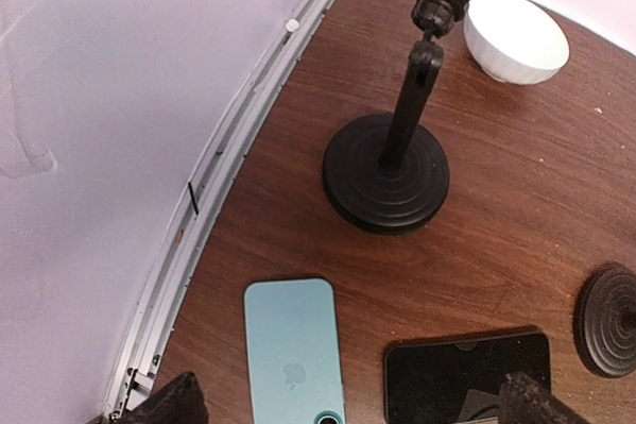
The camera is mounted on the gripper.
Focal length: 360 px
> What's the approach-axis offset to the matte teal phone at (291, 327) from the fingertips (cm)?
Around 14.1 cm.
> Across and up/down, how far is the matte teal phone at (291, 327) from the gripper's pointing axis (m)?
Left by 0.047 m, down by 0.102 m.
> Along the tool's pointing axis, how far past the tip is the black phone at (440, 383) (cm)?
Around 11.4 cm.
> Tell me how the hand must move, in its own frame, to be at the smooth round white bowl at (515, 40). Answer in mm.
Right by 182 mm, up by 123 mm, forward by 329 mm.
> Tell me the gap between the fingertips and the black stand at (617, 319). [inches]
Around 12.2 in.
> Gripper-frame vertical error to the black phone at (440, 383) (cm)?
Down by 14.0 cm.
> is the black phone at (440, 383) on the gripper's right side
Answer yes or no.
Yes.
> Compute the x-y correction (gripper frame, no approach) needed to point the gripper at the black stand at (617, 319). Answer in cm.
Right by 25.2 cm, down by 11.3 cm.
